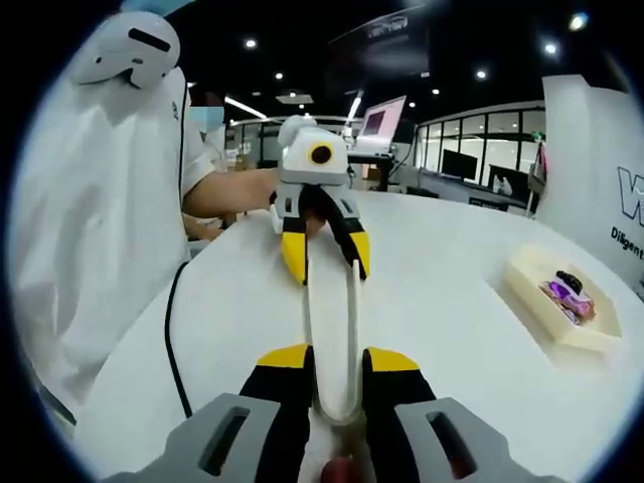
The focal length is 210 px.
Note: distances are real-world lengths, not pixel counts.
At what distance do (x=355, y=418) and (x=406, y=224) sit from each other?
343mm

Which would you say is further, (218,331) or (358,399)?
(218,331)

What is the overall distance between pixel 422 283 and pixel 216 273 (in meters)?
0.21

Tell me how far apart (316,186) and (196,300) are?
0.600ft

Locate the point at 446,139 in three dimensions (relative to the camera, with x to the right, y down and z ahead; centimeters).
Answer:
(303.3, -305.5, 463.1)

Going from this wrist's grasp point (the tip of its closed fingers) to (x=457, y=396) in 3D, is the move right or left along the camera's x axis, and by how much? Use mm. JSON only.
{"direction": "right", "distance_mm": 61}

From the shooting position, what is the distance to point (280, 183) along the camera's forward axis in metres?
0.24

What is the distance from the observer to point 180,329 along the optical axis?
120mm

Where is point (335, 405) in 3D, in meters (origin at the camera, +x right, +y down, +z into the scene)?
(0.001, 0.081, 0.091)

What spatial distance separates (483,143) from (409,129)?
264.8 centimetres

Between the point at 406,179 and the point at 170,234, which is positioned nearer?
the point at 170,234

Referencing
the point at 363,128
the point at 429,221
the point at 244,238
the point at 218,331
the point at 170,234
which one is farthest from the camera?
the point at 363,128

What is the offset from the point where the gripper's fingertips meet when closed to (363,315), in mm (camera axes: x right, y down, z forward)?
(11, -6, 30)

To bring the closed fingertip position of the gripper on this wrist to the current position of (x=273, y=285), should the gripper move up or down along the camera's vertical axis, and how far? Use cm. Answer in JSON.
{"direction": "up", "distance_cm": 2.5}

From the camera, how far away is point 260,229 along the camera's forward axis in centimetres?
31.3

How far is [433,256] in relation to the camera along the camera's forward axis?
0.859 ft

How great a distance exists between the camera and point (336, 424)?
0.267 feet

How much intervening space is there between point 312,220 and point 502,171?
12.934 feet

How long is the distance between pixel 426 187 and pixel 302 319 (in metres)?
3.16

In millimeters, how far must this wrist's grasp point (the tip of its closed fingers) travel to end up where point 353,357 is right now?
13

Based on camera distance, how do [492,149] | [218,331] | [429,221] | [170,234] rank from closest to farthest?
[218,331], [170,234], [429,221], [492,149]

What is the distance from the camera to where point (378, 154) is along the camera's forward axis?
2.213ft

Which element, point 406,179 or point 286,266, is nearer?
point 286,266

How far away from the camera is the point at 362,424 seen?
0.267ft

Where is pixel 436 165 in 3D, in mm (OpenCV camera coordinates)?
(2828, -2400, 5111)

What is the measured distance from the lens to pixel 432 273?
0.727 feet

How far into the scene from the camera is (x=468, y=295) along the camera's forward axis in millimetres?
182
